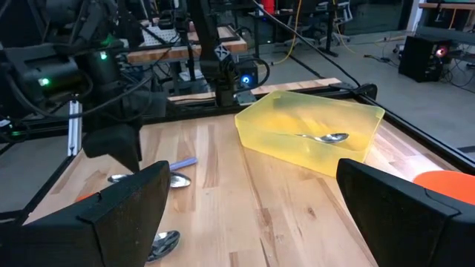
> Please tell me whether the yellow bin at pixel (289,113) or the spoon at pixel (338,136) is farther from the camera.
yellow bin
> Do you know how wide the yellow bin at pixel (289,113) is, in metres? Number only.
0.279
